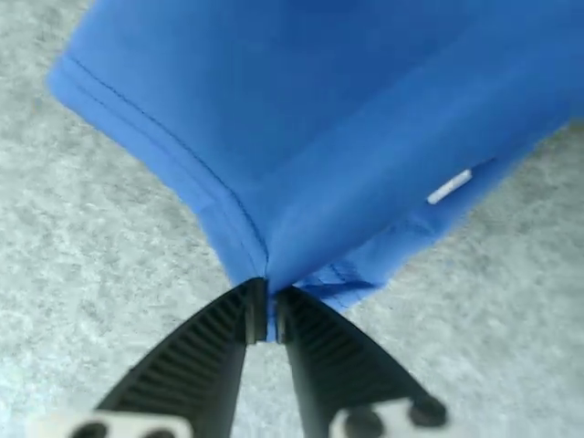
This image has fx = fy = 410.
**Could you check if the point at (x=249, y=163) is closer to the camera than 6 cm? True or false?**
false

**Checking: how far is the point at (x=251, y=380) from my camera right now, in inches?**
8.0

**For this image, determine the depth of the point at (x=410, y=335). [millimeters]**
180

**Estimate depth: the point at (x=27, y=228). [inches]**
7.9

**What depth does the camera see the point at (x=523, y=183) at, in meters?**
0.152

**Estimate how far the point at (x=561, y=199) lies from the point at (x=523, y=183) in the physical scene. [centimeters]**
1.5

